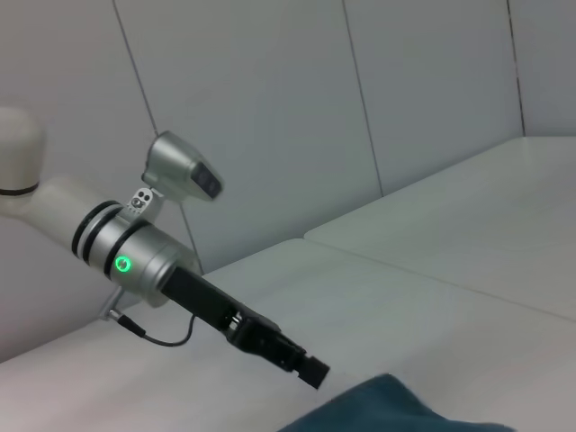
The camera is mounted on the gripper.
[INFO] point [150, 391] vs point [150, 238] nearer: Point [150, 238]
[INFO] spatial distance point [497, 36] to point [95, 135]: 81.2 cm
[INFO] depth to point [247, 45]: 91.2 cm
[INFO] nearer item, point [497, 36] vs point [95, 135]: Point [95, 135]
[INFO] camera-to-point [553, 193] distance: 84.2 cm
